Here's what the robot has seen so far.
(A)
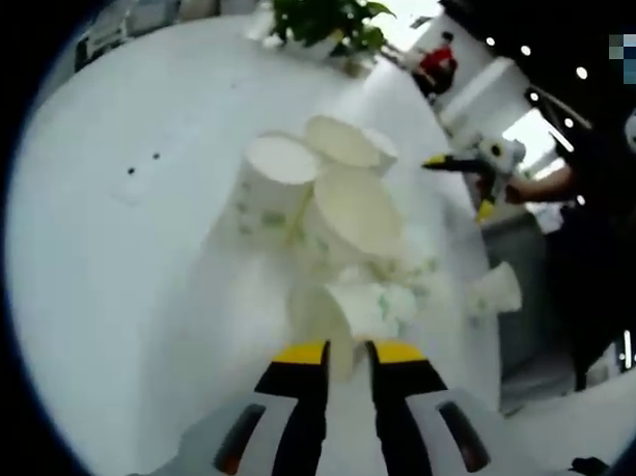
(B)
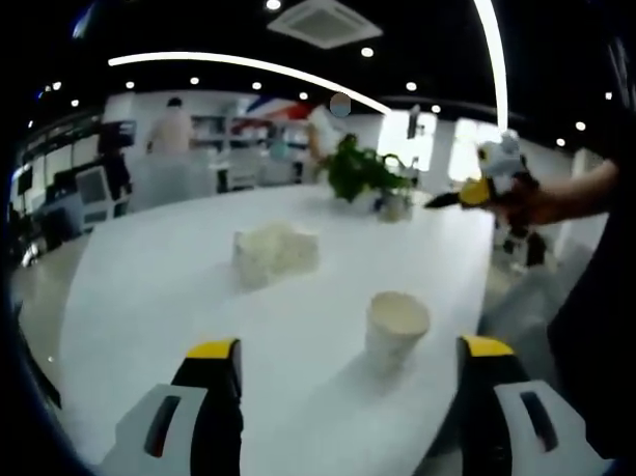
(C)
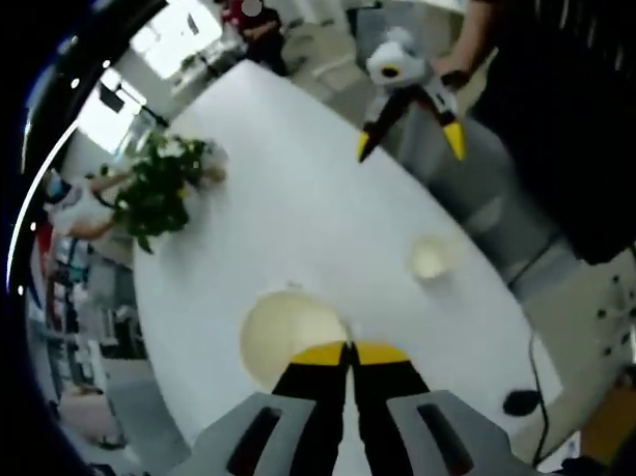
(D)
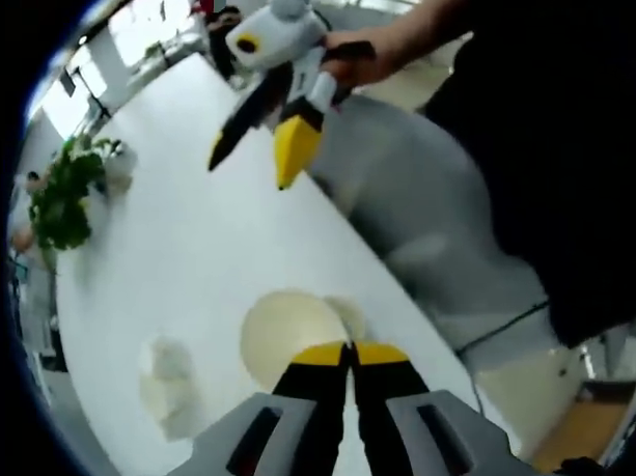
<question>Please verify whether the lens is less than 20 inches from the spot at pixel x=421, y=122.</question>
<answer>yes</answer>
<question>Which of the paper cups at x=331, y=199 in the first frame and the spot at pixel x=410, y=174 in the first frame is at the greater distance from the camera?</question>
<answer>Farther: the spot at pixel x=410, y=174 in the first frame</answer>
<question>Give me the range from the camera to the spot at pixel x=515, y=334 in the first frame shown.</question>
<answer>About 10.9 inches.</answer>
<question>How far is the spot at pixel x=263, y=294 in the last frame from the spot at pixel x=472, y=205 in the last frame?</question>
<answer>It comes to 11.9 inches.</answer>
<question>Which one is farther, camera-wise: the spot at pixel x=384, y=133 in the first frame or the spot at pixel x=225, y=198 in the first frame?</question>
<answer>The spot at pixel x=384, y=133 in the first frame, by depth.</answer>
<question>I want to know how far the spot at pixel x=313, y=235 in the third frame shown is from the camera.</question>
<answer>I'd say 19.8 inches.</answer>
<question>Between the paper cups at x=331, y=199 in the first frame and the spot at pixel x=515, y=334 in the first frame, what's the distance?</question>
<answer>~18.1 inches</answer>
